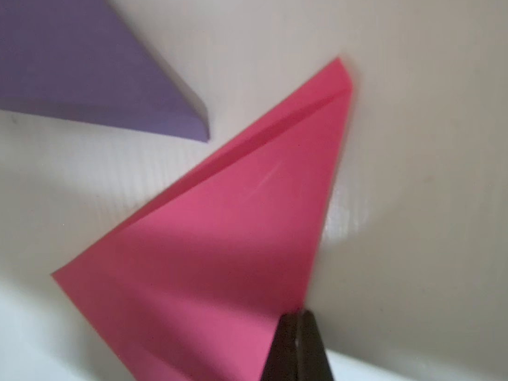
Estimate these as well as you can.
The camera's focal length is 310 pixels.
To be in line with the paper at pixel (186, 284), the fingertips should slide 3.7 centimetres left.
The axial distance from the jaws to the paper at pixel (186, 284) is 1.4 centimetres.
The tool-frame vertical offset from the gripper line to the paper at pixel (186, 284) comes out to 0.4 centimetres up.
